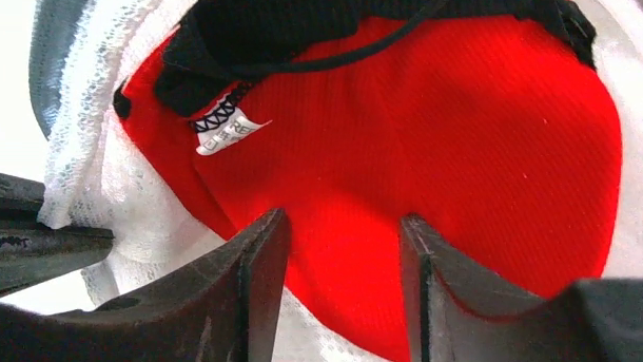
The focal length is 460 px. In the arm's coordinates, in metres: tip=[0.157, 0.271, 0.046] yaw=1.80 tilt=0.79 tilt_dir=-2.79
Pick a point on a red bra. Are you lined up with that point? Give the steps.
Red bra: at (431, 145)
Where the gripper would land if it went straight down: (347, 212)
Error right in the picture ~ 0.029 m
Error up in the picture ~ 0.025 m
Picture right, in the arm's axes = (cos(yaw), sin(yaw)) = (cos(1.80), sin(1.80)) = (-0.227, 0.974)
Picture up, in the arm's axes = (-sin(yaw), cos(yaw)) = (-0.974, -0.227)
Move = error right * picture right + error up * picture up = 0.029 * (-0.227, 0.974) + 0.025 * (-0.974, -0.227) = (-0.031, 0.023) m
Goal = tip + move = (0.157, 0.271) + (-0.031, 0.023) = (0.126, 0.294) m
Length of the move = sqrt((-0.031)**2 + 0.023**2) = 0.039 m
Lined up (within 0.02 m)? 0.039 >= 0.02, so no
